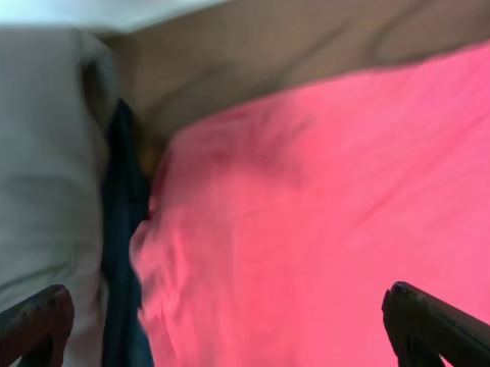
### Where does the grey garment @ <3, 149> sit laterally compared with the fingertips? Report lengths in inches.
Maybe 4.7 in left.

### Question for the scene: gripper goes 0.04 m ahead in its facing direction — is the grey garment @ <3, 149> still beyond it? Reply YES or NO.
YES.

